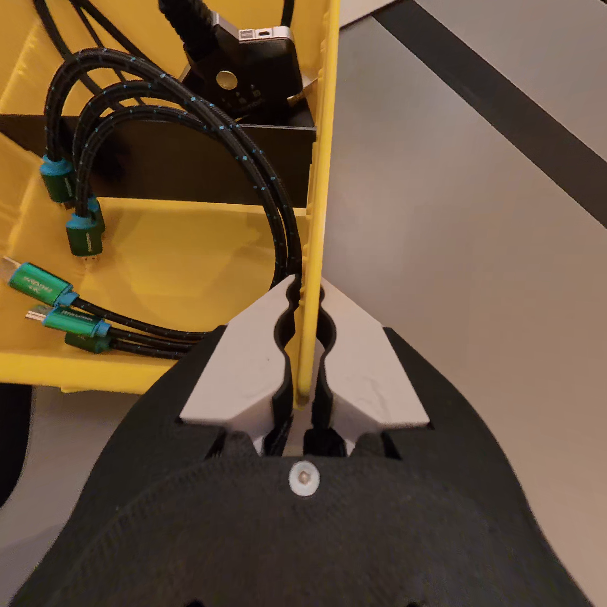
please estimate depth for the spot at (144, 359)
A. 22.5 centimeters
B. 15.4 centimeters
B.
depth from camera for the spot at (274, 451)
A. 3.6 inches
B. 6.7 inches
B.
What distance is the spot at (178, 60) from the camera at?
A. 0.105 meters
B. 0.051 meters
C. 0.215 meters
C.
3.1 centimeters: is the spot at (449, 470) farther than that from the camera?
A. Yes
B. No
A.
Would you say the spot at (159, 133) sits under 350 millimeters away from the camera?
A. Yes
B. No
A.
